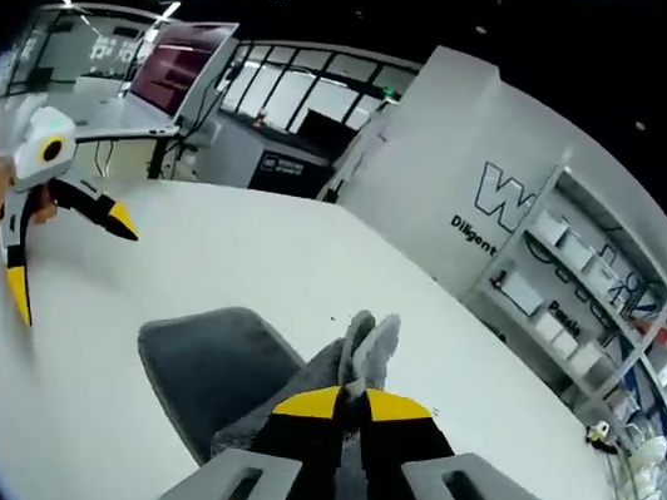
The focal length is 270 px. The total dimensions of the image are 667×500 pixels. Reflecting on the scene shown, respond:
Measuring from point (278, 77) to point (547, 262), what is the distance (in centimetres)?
517.5

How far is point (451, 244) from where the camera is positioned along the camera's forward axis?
2.373 m

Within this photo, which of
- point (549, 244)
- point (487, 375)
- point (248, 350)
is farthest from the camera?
point (549, 244)

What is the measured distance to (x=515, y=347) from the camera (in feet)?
6.470

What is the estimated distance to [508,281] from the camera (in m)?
1.812

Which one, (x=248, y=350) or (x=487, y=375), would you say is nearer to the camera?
(x=248, y=350)

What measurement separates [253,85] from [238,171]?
383.1cm

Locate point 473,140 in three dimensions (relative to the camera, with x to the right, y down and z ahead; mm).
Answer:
(1323, -1078, 2148)

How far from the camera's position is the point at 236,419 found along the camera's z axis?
19.6cm

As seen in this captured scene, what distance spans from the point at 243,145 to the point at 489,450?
8.039 feet

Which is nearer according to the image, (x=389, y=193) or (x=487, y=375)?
(x=487, y=375)

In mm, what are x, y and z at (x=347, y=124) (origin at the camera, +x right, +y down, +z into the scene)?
(189, -1798, 3495)

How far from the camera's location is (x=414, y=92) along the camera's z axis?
2308mm

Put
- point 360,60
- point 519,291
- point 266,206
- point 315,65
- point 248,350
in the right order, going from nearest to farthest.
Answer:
point 248,350 → point 266,206 → point 519,291 → point 360,60 → point 315,65

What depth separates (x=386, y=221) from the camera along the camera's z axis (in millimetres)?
2634

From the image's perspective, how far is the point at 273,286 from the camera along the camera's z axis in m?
0.419

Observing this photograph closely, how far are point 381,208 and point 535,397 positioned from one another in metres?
2.284

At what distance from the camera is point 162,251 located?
0.339m

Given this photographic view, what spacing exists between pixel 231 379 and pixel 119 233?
0.659 ft

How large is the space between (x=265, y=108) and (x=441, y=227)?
4.011 meters

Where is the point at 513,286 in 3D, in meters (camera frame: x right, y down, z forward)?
(1.462, 0.274, 1.790)

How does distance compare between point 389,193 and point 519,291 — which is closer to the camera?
point 519,291

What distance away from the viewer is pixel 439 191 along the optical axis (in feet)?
7.810
